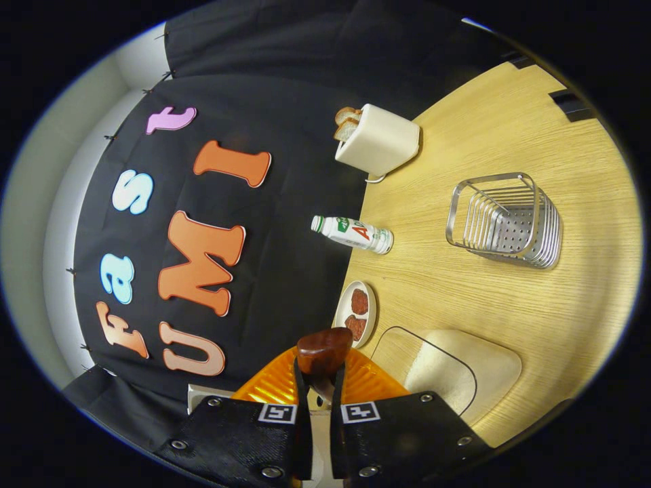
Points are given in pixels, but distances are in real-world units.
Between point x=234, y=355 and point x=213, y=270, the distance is 42 centimeters.
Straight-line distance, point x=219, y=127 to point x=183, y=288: 75 centimeters.
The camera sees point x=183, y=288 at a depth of 68 centimeters.
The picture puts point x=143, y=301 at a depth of 64 centimeters.
